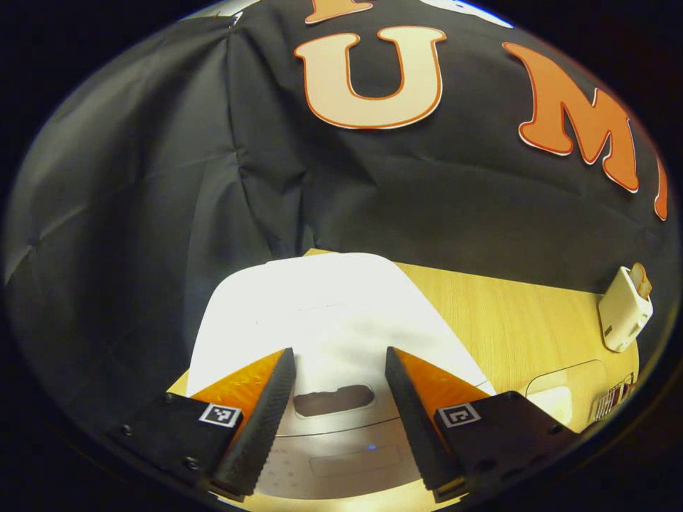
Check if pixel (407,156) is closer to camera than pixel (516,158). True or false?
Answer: False
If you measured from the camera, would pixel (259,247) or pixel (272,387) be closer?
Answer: pixel (272,387)
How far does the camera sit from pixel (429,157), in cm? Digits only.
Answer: 27.3
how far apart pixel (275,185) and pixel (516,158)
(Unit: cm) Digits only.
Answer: 45.0
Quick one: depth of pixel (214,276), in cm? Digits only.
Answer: 51.2
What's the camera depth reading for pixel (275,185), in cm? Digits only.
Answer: 45.9
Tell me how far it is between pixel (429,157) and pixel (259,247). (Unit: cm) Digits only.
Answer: 45.6
